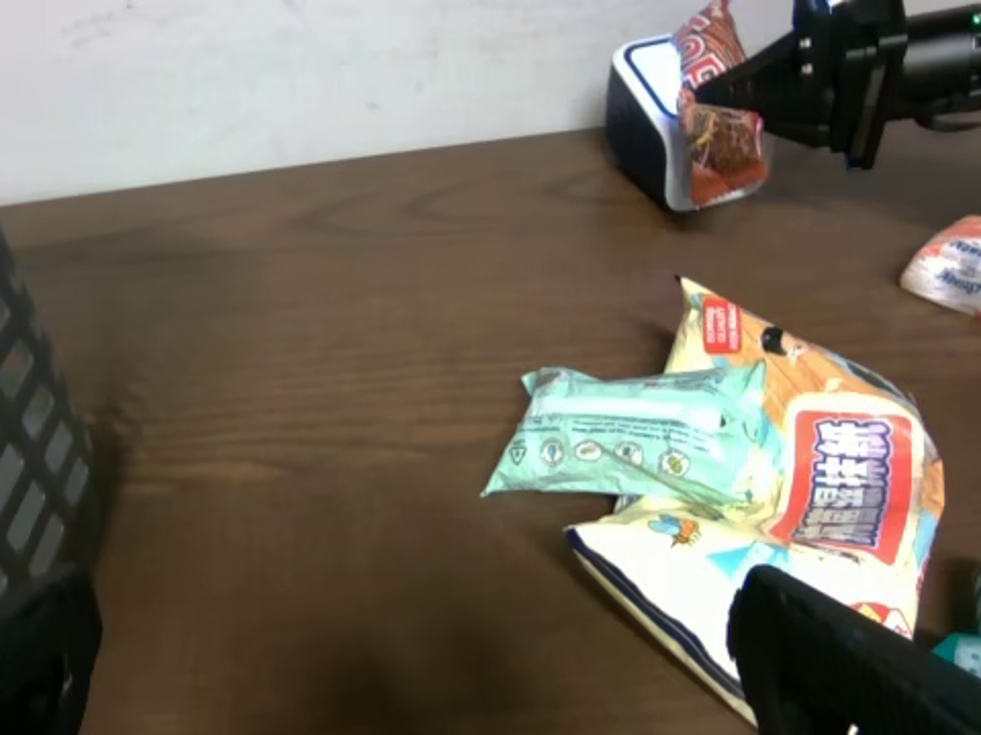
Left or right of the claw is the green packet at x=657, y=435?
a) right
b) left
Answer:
a) right
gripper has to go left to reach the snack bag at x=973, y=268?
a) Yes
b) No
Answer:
b) No
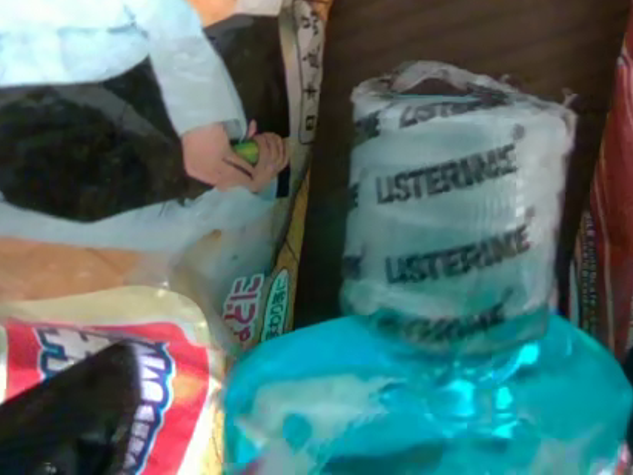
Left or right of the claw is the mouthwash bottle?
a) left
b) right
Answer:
b) right
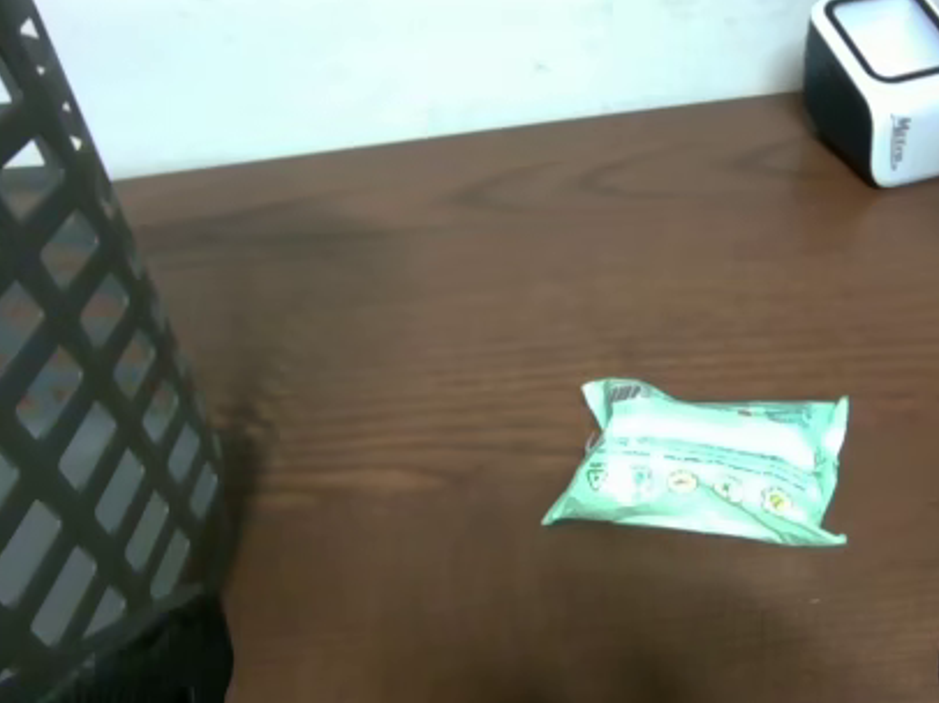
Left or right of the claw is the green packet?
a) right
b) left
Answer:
a) right
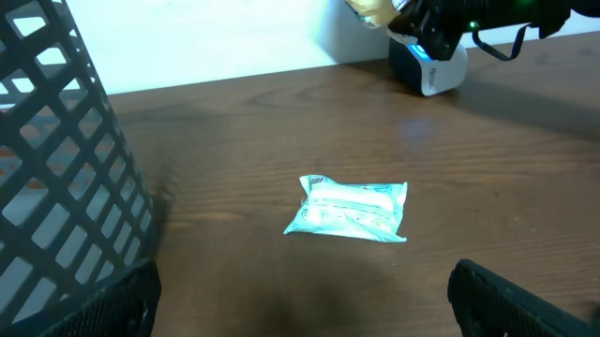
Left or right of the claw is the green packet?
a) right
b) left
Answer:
a) right
